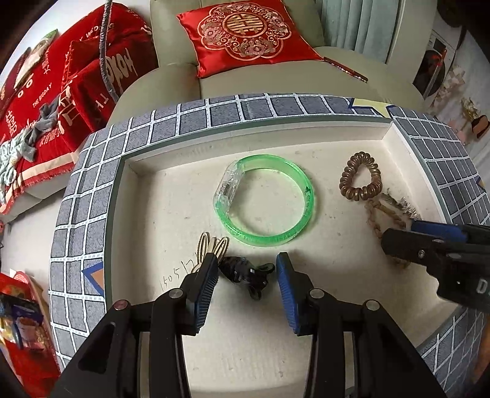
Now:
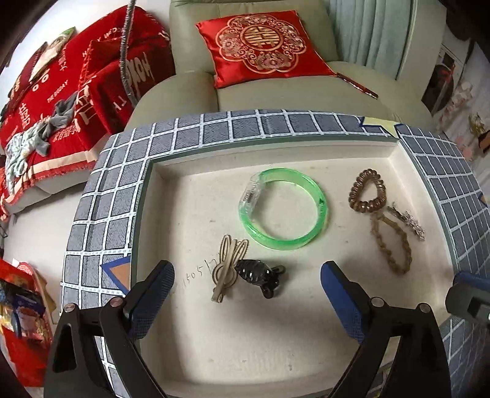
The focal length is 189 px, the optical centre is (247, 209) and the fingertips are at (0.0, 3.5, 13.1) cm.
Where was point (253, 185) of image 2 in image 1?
[230, 175]
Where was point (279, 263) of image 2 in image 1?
[267, 260]
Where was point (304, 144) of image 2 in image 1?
[288, 127]
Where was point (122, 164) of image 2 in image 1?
[100, 163]
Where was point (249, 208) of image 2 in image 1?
[226, 202]
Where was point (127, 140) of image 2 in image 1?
[104, 137]
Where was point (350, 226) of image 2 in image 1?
[343, 216]
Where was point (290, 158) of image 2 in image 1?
[272, 143]
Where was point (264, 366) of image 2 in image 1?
[253, 373]
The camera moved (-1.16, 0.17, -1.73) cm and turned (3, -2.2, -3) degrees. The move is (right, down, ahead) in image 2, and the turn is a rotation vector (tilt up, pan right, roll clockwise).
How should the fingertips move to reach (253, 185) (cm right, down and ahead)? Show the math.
Match in image 1: (230, 175)
Lens distortion: small
With the camera's turn undone = (230, 175) rotated by (-3, 2.2, 3) degrees = (239, 185)
Disparity in x = 239 - 253 = -14 px
Pixels from centre = 239 - 247 = -8 px
Depth = (focal length · move right - pixels from centre · move ahead) / disparity = (189 · (-1.16) - (-8) · (-1.73)) / (-14) = (-219.24 - 13.84) / (-14) = -233.08 / (-14) = 16.6 cm
Right of the camera = (x - centre x) · depth / focal length = (253 - 247) · 16.6 / 189 = 0.5 cm
Down from the camera = (y - centre y) · depth / focal length = (185 - 209) · 16.6 / 189 = -2.1 cm
From the fingertips = (right, down, depth) - fingertips = (0.5, -2.1, 16.6) - (0.0, 3.5, 13.1) = (0.5, -5.6, 3.5) cm
Between the fingers? no
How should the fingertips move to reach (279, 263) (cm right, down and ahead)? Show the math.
Match in image 1: (267, 260)
Lens distortion: too large to triangulate
Depth ≈ 14.4 cm
Right of the camera ≈ 2.6 cm
Down from the camera ≈ 4.3 cm
From the fingertips = (right, down, depth) - fingertips = (2.6, 4.3, 14.4) - (0.0, 3.5, 13.1) = (2.6, 0.8, 1.3) cm
Between the fingers? maybe
